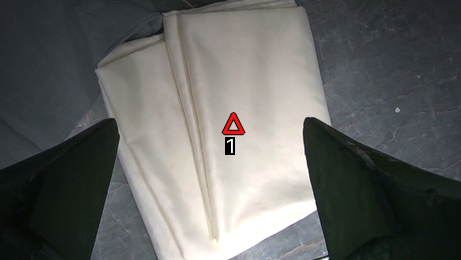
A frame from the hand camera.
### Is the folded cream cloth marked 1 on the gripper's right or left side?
Right.

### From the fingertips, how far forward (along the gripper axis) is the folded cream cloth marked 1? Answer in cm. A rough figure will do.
9 centimetres.

